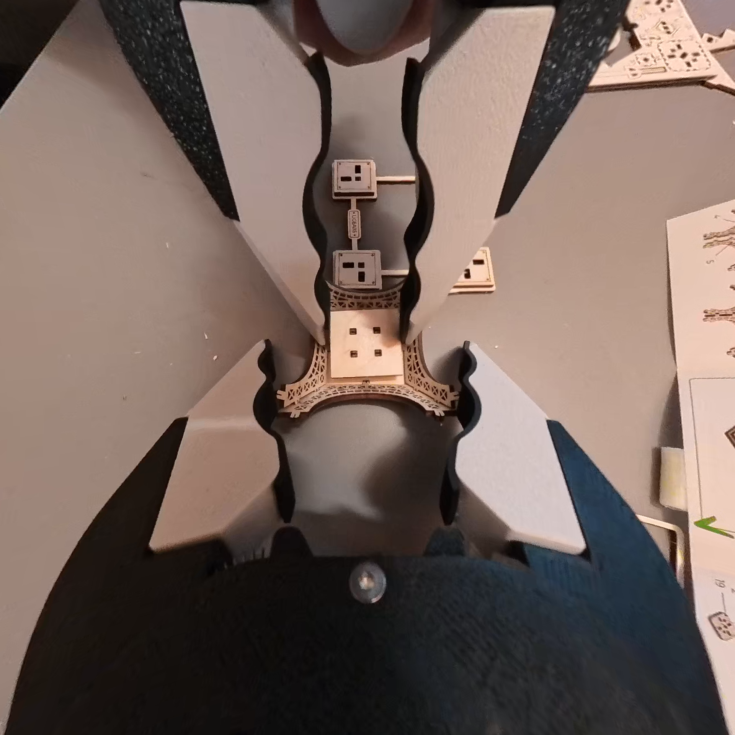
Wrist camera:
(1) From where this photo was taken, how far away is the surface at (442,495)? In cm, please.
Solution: 13.2 centimetres
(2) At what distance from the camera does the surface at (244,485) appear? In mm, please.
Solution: 69 millimetres
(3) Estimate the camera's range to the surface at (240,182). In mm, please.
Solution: 79 millimetres
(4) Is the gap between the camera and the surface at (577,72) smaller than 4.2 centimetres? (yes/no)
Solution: No
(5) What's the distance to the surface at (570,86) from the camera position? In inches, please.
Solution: 2.6 inches
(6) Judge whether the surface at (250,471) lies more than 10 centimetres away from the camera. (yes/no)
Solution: No
